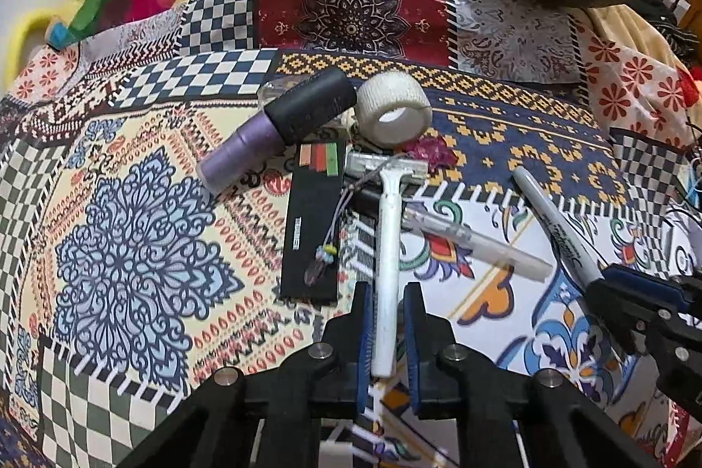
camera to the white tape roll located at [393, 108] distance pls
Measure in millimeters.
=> 145 mm
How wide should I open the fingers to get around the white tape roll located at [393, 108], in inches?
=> 1.4 in
